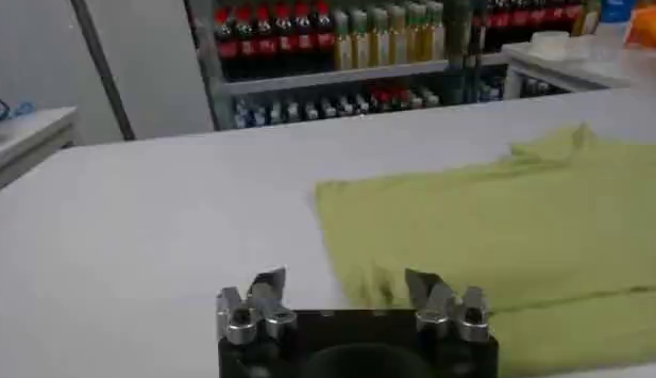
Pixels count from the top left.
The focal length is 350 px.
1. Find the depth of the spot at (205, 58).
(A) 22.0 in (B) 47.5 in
B
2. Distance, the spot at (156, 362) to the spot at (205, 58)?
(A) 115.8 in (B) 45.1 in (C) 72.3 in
B
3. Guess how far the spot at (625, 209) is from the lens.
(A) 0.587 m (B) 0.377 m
B
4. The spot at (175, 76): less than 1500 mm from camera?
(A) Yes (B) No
B
